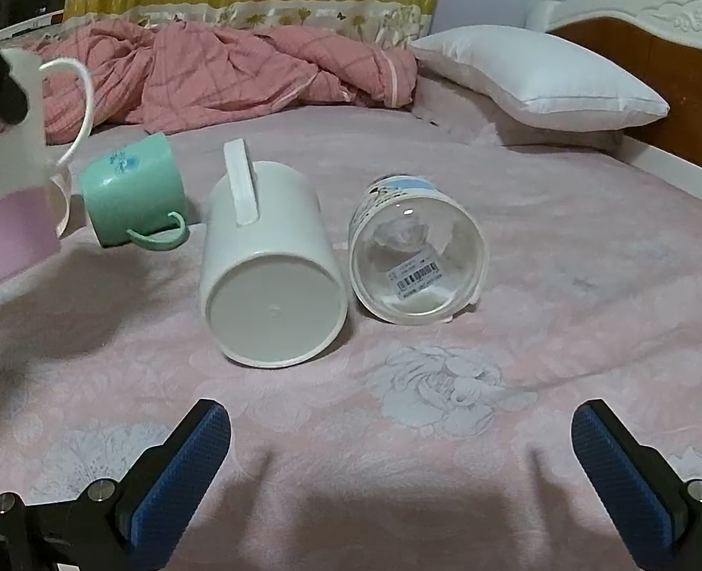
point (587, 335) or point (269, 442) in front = point (269, 442)
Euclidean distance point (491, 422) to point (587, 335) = 11.1 centimetres
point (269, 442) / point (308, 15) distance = 122.5 centimetres
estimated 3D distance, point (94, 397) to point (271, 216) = 13.1 centimetres
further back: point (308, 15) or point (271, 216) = point (308, 15)
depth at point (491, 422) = 16.8 centimetres
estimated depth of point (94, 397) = 17.5 centimetres
